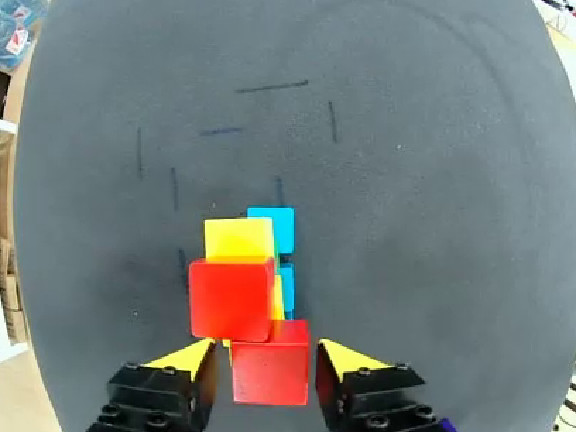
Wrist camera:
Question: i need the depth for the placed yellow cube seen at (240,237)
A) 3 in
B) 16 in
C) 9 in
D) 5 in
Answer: D) 5 in

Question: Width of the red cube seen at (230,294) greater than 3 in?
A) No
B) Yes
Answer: A) No

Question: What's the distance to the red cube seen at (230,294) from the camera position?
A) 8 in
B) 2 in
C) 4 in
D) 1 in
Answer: C) 4 in

